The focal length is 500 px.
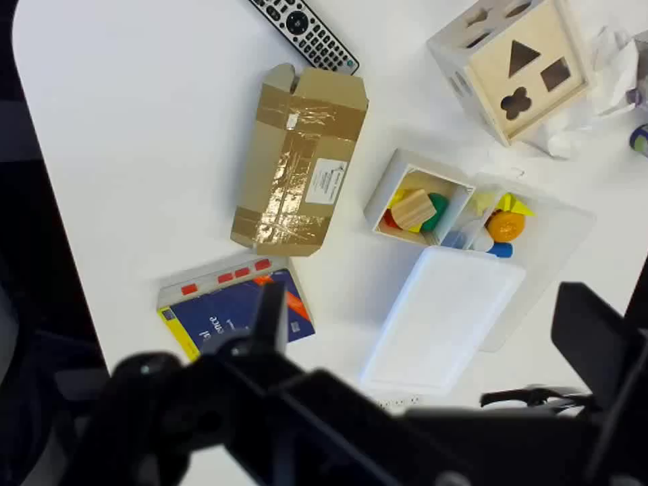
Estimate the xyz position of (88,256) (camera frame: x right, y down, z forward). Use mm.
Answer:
(-399, 23, 839)

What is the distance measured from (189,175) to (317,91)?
0.831ft

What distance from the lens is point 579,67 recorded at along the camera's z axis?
2.118ft

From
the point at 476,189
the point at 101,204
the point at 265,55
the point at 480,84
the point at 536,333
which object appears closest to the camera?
the point at 480,84

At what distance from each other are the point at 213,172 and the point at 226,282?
19.5 cm

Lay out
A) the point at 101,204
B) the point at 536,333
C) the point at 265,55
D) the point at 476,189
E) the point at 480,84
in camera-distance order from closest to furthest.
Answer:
the point at 480,84, the point at 265,55, the point at 101,204, the point at 476,189, the point at 536,333

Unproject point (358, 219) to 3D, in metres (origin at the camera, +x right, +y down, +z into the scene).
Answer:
(0.061, -0.043, 0.882)

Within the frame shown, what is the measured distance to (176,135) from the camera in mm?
747

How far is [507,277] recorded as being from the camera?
0.840 metres

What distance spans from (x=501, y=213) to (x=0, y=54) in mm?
1536

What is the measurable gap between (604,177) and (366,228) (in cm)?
45.3

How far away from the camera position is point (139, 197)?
31.25 inches

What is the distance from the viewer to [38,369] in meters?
1.147

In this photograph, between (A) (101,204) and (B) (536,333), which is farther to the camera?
(B) (536,333)

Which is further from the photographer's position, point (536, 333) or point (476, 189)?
point (536, 333)

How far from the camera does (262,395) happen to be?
0.097 metres

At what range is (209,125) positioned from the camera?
29.40 inches

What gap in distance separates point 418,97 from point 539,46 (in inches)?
7.70

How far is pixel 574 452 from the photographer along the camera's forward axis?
0.086 meters

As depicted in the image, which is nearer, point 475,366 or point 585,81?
point 585,81

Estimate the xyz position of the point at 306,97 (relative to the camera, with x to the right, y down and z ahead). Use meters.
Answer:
(-0.023, -0.196, 0.668)

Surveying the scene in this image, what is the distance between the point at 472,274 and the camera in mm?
825

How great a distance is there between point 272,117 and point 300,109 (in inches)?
1.74
